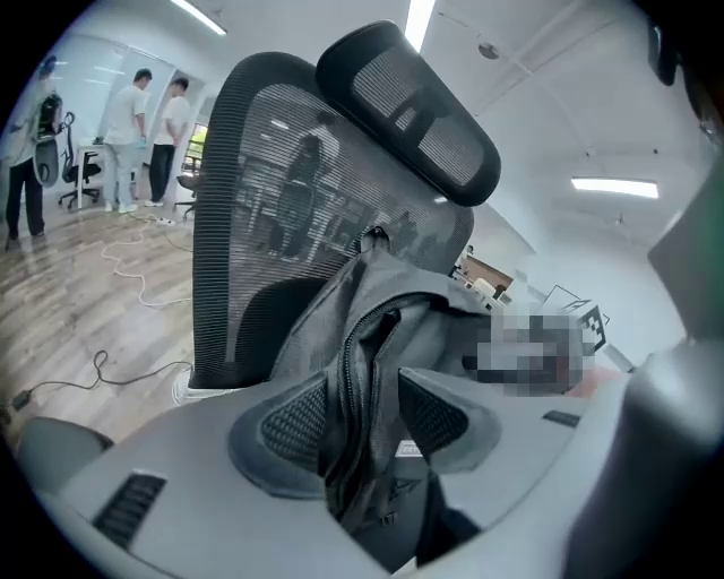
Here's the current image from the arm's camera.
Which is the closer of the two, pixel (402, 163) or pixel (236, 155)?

Pixel (236, 155) sits closer.

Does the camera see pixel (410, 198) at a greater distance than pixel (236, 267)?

yes

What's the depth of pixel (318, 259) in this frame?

Roughly 243 mm from the viewpoint.

